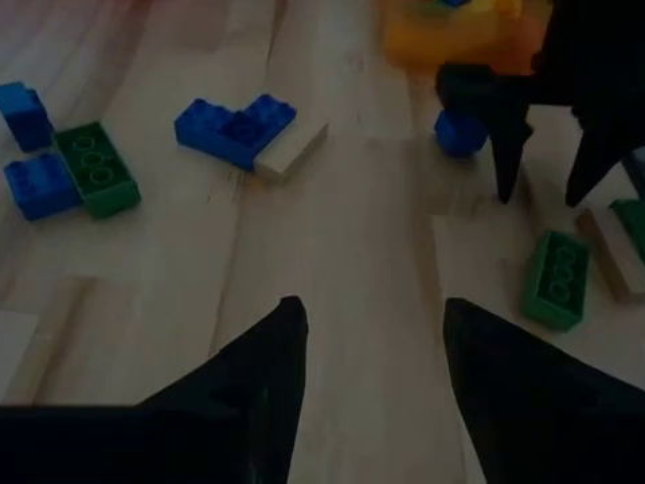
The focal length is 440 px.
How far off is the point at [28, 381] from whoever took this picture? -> 22.1 cm
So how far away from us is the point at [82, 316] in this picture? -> 24.4 cm
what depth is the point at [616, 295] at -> 29.6 cm
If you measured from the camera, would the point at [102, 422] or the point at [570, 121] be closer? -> the point at [102, 422]
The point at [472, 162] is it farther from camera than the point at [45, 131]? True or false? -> true
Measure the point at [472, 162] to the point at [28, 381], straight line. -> 33.6 cm
